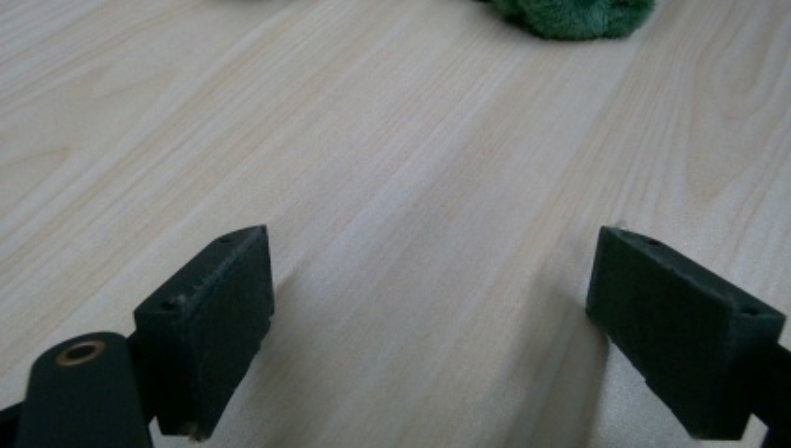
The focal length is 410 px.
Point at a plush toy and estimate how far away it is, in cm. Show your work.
Position in the image: (556, 23)
Edges: (510, 20), (646, 20)
Span in pixels = 646 - 510 = 136 px
True span ≈ 4.8 cm
Distance = focal length · true span / span in pixels = 410 · 4.8 / 136 = 14.5 cm
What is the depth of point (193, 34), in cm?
15.3
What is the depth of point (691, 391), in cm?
6.4
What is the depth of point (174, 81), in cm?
14.1
